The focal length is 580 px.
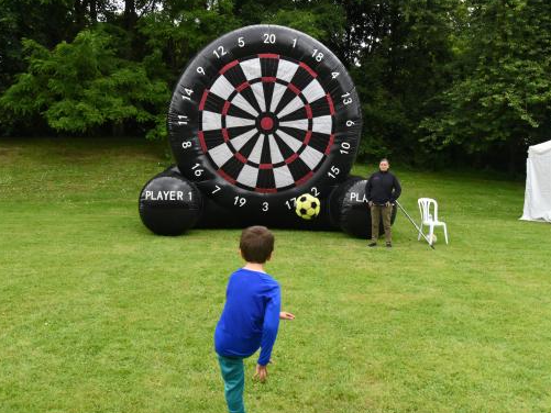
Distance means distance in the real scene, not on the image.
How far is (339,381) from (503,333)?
1.70 metres

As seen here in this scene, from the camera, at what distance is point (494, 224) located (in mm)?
11310

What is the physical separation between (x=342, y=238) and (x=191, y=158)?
2.63 metres

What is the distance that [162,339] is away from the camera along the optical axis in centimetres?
428

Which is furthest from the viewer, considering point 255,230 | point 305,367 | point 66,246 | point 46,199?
point 46,199

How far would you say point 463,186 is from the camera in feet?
59.6

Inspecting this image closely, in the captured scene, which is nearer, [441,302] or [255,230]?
[255,230]

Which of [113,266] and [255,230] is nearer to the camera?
[255,230]

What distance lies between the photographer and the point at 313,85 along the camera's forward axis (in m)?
9.05

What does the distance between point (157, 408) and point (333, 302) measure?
7.99ft

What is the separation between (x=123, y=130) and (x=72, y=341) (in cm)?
1930

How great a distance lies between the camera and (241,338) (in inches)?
107

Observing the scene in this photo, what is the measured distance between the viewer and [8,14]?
1737 cm

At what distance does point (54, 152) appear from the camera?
1831cm

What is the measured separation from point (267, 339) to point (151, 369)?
4.74ft

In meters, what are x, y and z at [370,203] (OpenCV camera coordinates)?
(1.37, -0.04, 8.50)

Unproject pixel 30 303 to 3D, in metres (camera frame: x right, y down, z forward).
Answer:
(-2.18, 0.87, 5.10)

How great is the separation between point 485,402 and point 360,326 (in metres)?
1.38

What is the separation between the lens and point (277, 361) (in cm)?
395

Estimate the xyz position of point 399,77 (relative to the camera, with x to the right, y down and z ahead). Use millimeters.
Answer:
(4885, -5086, 23092)

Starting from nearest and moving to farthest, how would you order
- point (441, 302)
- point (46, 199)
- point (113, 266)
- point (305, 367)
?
1. point (305, 367)
2. point (441, 302)
3. point (113, 266)
4. point (46, 199)

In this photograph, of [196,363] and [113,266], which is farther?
[113,266]

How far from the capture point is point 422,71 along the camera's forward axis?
887 inches
